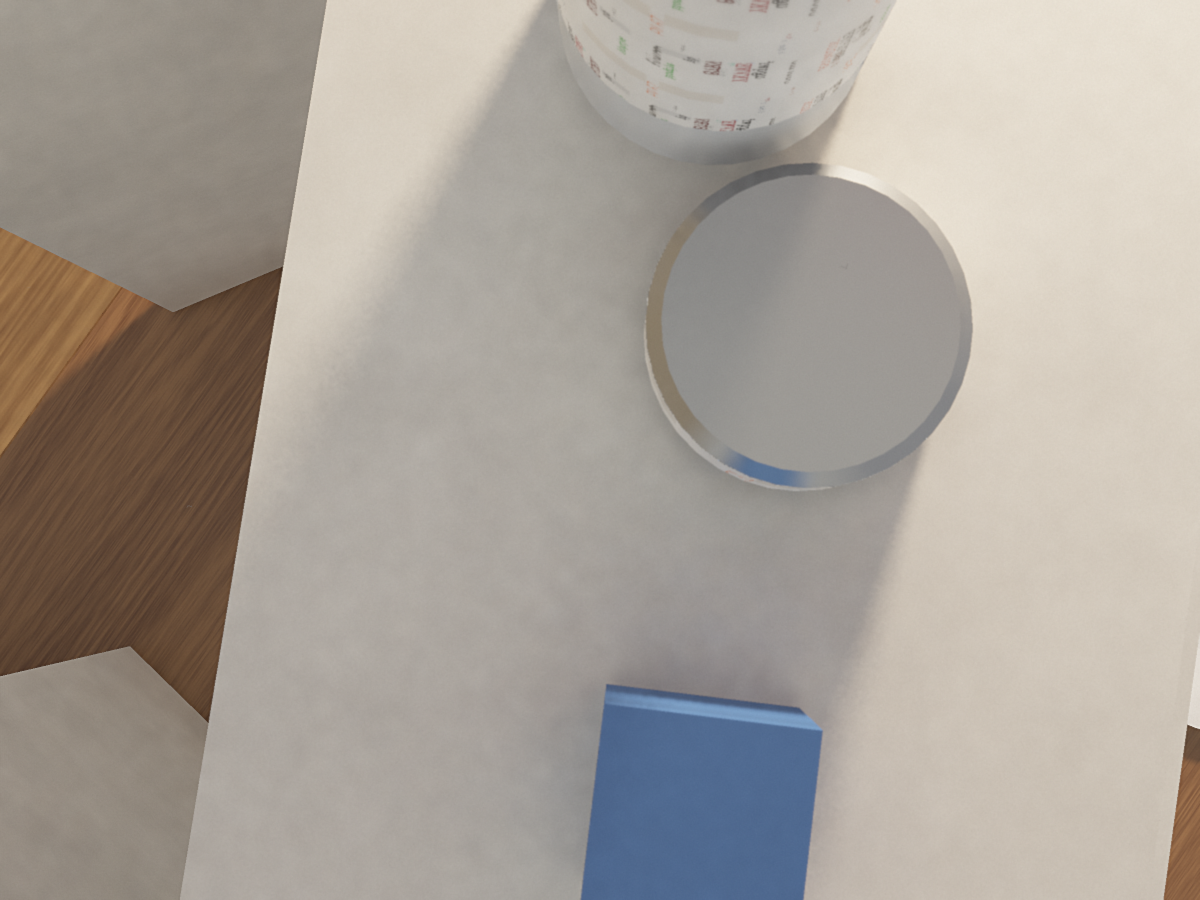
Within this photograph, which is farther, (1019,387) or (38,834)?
(38,834)

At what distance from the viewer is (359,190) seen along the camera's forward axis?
0.47 m

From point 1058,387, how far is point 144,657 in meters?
0.75

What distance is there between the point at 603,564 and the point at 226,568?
657 mm

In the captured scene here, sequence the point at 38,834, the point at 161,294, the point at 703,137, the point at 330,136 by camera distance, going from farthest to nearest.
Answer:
1. the point at 161,294
2. the point at 38,834
3. the point at 330,136
4. the point at 703,137

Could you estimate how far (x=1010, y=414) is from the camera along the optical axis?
46.3cm

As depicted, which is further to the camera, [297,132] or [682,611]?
[297,132]

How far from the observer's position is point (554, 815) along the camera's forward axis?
1.506ft

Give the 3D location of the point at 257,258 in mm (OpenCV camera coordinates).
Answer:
(-212, -118, 1031)

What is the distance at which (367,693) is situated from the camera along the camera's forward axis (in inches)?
18.16

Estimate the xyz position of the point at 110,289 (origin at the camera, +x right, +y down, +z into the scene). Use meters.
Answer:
(-0.500, -0.164, 1.705)

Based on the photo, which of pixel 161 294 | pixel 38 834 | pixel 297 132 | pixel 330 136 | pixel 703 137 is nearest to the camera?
pixel 703 137

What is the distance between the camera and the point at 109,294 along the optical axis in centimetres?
170.5

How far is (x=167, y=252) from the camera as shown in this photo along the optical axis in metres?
0.94

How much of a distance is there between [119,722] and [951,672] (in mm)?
602

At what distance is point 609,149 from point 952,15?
0.10m

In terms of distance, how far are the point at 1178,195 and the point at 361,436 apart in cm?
23.7

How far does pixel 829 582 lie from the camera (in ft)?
1.51

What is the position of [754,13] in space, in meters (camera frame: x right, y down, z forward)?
(0.031, -0.086, 0.331)

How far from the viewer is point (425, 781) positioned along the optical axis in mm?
460

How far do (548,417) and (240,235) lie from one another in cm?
54.7

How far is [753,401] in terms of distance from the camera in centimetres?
42.9
